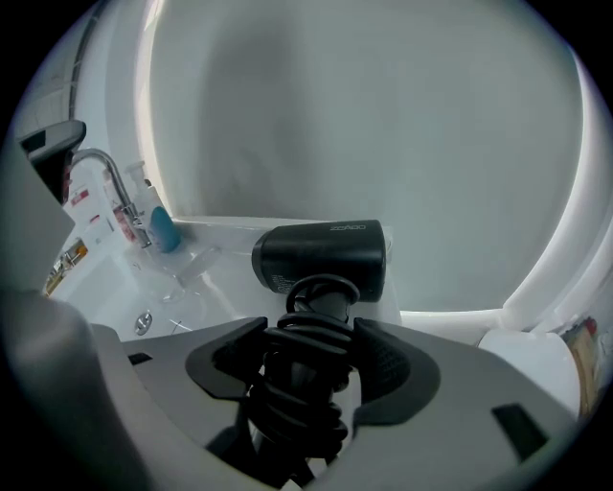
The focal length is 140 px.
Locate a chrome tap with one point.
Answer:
(119,186)

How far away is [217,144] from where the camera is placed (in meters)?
0.316

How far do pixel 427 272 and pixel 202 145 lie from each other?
746 millimetres

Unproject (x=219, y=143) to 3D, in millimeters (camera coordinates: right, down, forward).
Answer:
(-243, -281, 314)

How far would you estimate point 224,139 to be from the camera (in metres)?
0.306

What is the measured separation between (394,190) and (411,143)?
4.26 inches

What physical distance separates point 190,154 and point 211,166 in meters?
0.110

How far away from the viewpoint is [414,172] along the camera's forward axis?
0.817ft

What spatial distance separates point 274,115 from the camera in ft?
0.845

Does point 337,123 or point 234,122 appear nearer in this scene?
point 337,123

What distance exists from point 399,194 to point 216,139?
19.30 inches

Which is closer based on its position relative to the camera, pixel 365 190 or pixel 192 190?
pixel 365 190

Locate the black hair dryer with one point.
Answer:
(324, 256)

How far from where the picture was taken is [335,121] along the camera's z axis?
242 mm

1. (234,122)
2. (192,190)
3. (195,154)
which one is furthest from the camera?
(192,190)

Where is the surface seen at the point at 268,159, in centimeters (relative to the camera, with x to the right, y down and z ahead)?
(-9.4, -20.6, 31.2)

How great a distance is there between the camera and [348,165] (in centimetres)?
28.0

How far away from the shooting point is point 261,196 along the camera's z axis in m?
0.362

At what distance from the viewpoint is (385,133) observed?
0.755 feet
